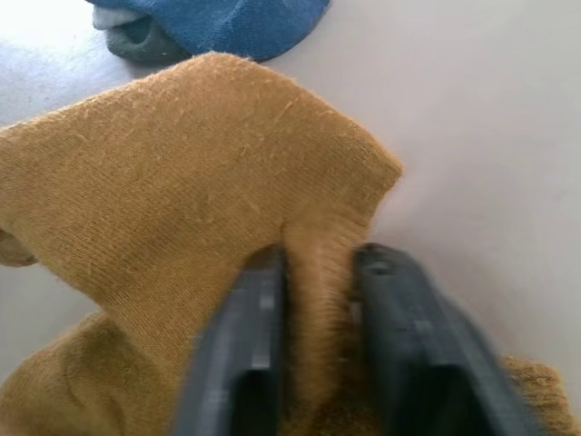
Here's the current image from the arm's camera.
Relative to the camera, the spot at pixel (x=465, y=205) sits at a depth of 10.9 cm.
Comparing how far the spot at pixel (x=164, y=96) and the spot at pixel (x=259, y=36) are from the camera, the farther is the spot at pixel (x=259, y=36).
The front-to-back separation from the spot at pixel (x=243, y=133) back to the spot at pixel (x=260, y=31) is 6.9 cm.
The camera is separated from the spot at pixel (x=372, y=400) by 7.2 cm.
Seen from the camera, the spot at pixel (x=120, y=305) lies at a depth of 8.6 cm.
